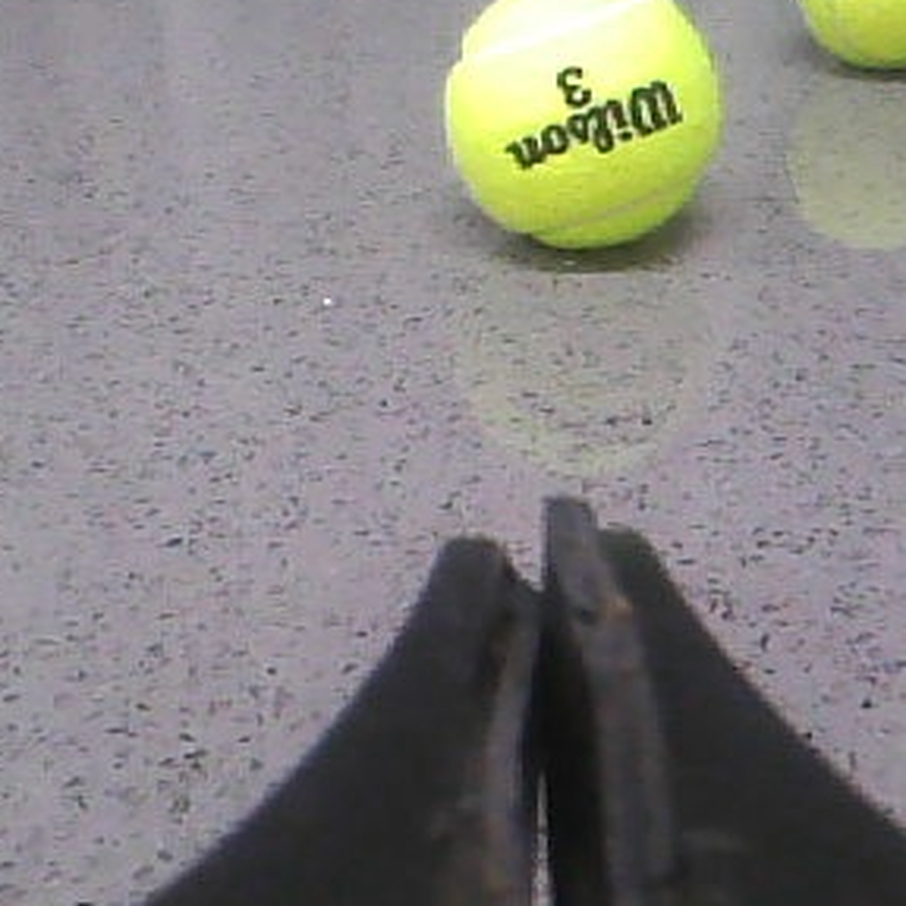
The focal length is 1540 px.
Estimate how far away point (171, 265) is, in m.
0.387
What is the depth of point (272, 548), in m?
0.272
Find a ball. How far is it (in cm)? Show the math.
Position in the image: (583, 86)
Edges: (461, 50), (703, 171)
Size in the image = √((703 − 461)² + (171 − 50)²) = 271 px
Real size ≈ 6.6 cm
Depth = focal length × real size ÷ size in the image = 1540 × 6.6 ÷ 271 = 37.5 cm
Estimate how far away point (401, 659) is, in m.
0.097
